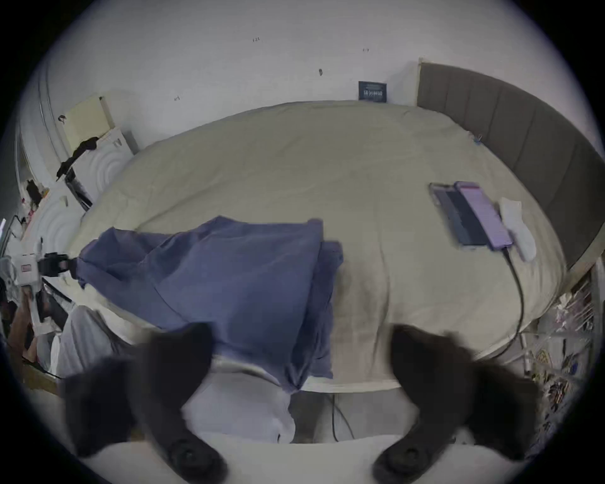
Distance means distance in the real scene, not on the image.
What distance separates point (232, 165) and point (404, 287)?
415 mm

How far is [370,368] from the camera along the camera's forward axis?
14.2cm

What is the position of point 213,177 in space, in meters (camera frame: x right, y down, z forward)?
(-0.200, -0.146, 0.356)

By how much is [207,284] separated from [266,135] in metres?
0.454

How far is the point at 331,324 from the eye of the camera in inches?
6.88

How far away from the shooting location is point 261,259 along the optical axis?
226 millimetres

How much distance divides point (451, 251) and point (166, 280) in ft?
1.441

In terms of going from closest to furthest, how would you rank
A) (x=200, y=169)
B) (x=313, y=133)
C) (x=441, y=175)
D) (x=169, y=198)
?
(x=441, y=175), (x=169, y=198), (x=200, y=169), (x=313, y=133)

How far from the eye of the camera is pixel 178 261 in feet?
0.839

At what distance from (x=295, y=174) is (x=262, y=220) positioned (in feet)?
0.397

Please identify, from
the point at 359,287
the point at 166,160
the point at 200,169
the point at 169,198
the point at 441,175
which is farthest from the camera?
the point at 166,160

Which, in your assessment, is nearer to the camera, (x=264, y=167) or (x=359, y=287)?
(x=359, y=287)

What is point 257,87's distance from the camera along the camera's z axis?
0.791m

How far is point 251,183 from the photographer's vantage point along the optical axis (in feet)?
1.051

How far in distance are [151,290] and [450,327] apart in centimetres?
43.9

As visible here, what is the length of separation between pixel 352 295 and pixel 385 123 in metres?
0.558

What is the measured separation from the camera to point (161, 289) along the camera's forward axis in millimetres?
229

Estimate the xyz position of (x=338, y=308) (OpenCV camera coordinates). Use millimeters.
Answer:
(39, 72, 183)

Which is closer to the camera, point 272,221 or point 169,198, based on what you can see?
point 272,221

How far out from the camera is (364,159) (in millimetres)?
330

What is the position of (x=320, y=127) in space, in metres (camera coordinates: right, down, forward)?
(0.055, -0.345, 0.464)

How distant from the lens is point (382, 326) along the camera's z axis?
164 millimetres
